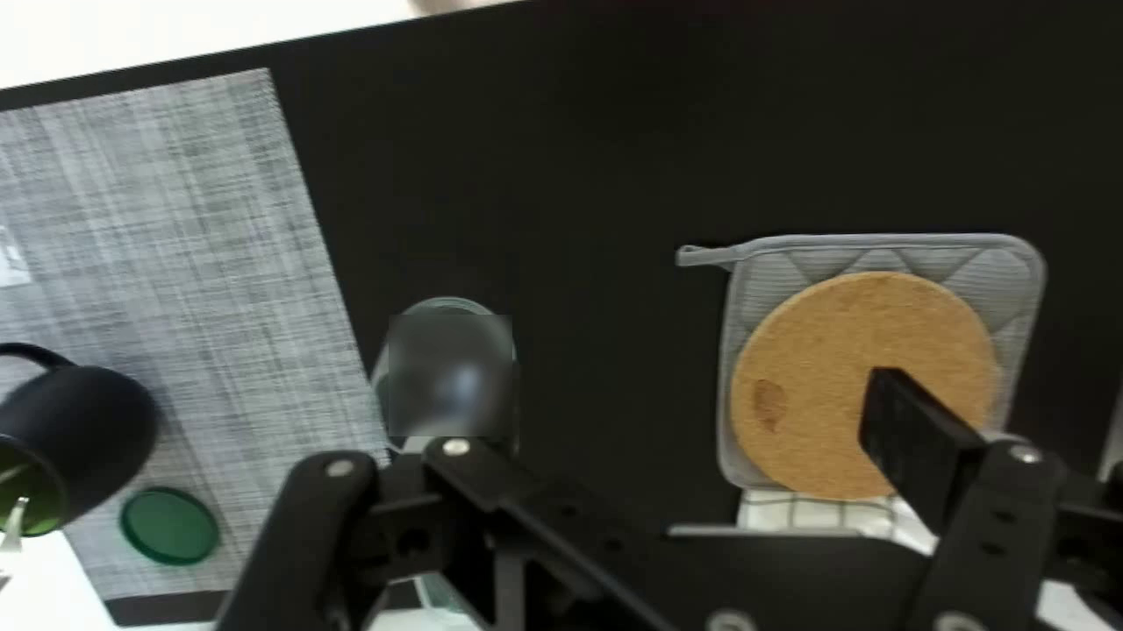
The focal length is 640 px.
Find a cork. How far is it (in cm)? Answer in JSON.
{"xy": [871, 318], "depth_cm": 44.2}
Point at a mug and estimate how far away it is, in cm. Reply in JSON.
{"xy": [80, 414], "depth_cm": 46.9}
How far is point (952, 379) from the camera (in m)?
0.454
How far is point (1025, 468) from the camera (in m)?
0.111
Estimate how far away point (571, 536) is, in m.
0.085
